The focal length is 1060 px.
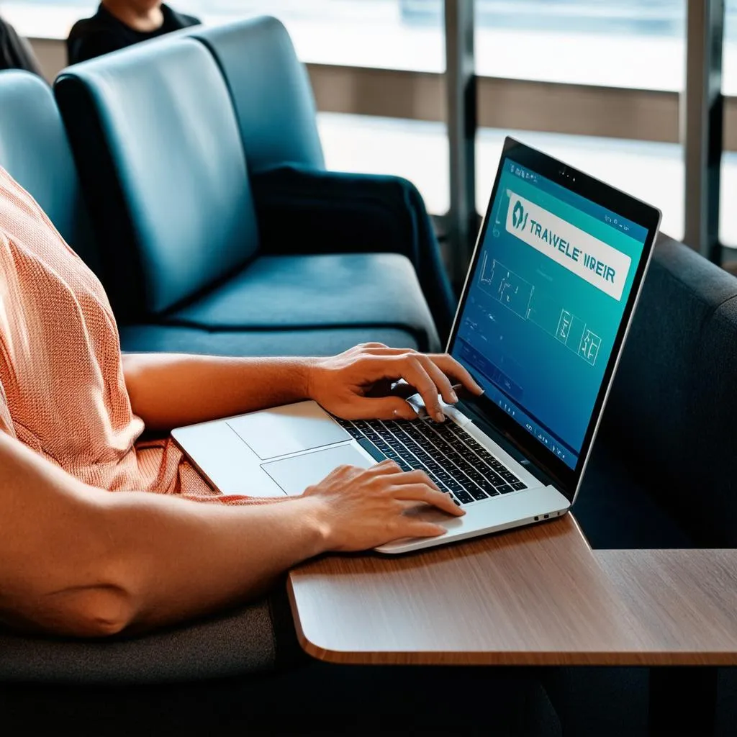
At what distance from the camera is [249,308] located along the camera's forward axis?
238cm

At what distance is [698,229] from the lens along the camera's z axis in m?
3.39

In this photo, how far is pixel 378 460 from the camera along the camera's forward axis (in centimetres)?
120

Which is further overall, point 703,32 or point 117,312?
point 703,32

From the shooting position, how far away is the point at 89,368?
4.17 feet

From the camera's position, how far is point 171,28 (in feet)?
10.4

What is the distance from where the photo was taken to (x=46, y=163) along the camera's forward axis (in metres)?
2.08

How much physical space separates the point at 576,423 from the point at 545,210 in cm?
26

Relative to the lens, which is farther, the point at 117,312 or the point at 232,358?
the point at 117,312

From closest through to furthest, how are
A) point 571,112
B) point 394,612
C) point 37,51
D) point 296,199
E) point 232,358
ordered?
point 394,612 → point 232,358 → point 296,199 → point 571,112 → point 37,51

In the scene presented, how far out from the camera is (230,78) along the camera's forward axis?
9.18 ft

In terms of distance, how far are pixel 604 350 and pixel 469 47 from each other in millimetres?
3071

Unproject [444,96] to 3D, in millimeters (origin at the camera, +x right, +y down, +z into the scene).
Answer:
(290, -1036, 4047)

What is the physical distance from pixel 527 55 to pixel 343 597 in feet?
11.0

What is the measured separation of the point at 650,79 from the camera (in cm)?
359

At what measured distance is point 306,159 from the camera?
3002 millimetres

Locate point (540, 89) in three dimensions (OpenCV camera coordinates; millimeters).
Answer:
(618, -1005, 3822)

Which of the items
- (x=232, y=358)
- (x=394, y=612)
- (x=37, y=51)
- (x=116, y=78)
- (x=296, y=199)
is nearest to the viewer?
(x=394, y=612)

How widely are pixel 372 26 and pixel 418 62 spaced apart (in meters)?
0.30

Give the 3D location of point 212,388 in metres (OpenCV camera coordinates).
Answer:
(-0.21, 0.03, 1.44)

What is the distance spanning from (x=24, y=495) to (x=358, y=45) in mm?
3704

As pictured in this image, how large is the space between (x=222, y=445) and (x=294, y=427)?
0.09 metres

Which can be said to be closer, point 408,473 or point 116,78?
point 408,473
